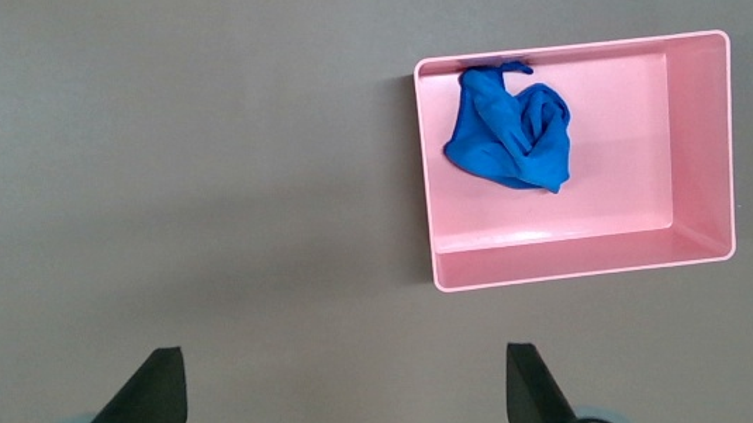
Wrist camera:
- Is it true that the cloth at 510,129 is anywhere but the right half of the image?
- No.
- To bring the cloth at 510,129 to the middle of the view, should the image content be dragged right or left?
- Left.
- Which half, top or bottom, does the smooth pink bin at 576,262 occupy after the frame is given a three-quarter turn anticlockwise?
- Bottom.
